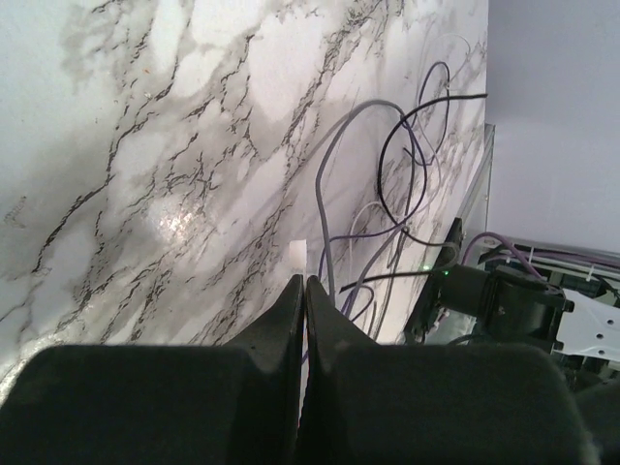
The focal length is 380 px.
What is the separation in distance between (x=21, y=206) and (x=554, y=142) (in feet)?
2.366

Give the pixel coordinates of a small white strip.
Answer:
(298, 254)

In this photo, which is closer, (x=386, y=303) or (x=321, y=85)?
(x=321, y=85)

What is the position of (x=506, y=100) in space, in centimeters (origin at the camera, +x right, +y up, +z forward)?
(31.9, 21.7, 61.0)

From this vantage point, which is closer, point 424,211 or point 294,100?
point 294,100

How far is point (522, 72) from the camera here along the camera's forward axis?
56.7 centimetres

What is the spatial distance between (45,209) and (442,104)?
0.371m

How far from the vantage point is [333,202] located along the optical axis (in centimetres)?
24.9

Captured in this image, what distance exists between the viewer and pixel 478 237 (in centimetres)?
68.1

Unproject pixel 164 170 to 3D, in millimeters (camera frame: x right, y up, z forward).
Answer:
(-54, 24, 141)

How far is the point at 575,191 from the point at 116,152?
0.757 meters

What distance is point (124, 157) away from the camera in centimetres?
12.7

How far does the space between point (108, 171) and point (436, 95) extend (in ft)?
1.081

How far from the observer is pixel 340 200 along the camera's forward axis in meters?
0.256

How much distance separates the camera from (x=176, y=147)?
143 millimetres

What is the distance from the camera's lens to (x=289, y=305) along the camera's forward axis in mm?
107

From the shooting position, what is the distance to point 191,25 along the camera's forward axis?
0.137 metres

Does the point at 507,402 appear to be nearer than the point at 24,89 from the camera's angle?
Yes
